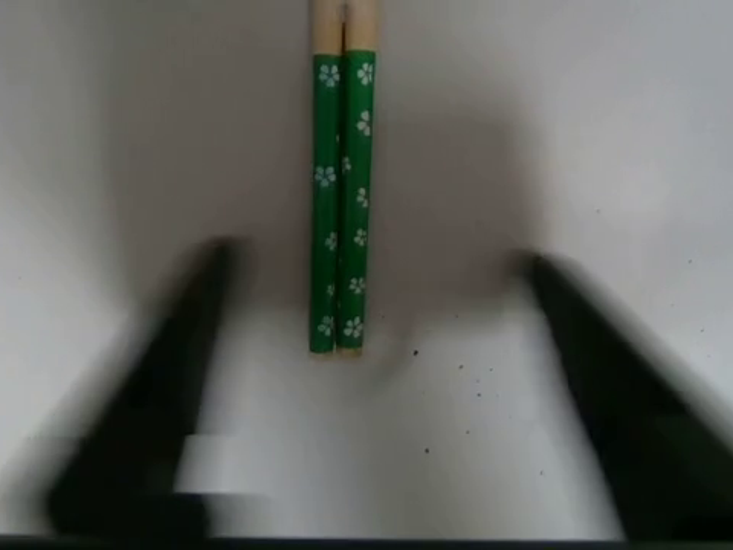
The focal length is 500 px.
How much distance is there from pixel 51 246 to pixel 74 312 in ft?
0.060

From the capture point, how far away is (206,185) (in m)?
0.122

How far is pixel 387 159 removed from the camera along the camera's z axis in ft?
0.411

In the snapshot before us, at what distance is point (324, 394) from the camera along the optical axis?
144 mm

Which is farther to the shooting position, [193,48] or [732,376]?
[732,376]

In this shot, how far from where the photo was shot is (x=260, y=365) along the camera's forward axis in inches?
5.50

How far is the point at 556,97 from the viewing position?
0.126 m

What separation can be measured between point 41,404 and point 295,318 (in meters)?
0.076

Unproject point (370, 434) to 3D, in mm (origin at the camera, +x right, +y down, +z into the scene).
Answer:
(1, 47, 149)

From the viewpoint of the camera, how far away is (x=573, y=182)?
133 millimetres

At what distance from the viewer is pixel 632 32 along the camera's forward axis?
12.4 cm

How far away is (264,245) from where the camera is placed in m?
0.129

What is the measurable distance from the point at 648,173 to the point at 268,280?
0.105 meters

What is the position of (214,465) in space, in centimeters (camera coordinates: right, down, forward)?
(-4.6, 5.7, 14.8)

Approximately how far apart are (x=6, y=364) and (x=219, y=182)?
7.9 centimetres

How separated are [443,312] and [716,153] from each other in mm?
84

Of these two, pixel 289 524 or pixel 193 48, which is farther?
pixel 289 524

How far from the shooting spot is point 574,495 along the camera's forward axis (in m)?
0.161

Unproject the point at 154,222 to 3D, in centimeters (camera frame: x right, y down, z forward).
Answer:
(-5.4, -1.3, 12.4)

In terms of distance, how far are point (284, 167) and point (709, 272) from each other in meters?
0.122

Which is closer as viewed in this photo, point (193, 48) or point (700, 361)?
point (193, 48)
